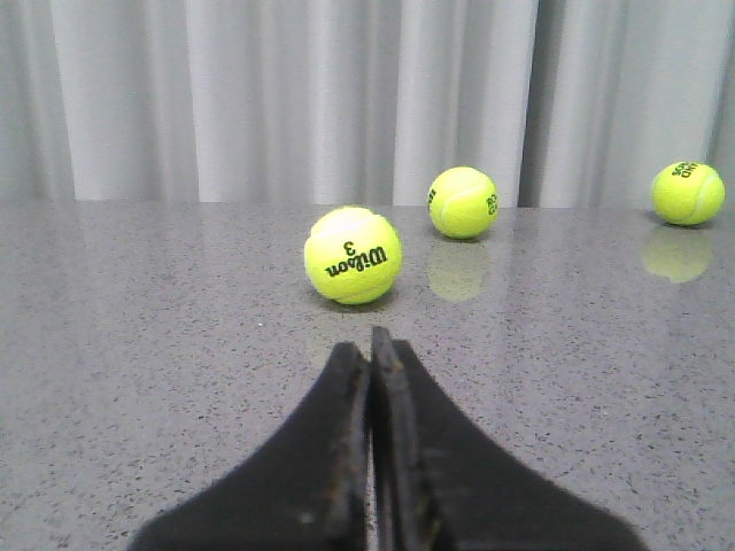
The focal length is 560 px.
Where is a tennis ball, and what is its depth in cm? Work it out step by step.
Position in the image: (353, 253)
Edge pixels: (304, 255), (401, 255)
Size in the image = 401 − 304 = 97 px
True size ≈ 6.5 cm
Distance from the camera = focal length × true size / size in the image = 560 × 6.5 / 97 = 37.5 cm
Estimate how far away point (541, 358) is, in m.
0.330
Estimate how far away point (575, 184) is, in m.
0.674
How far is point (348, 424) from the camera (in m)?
0.084
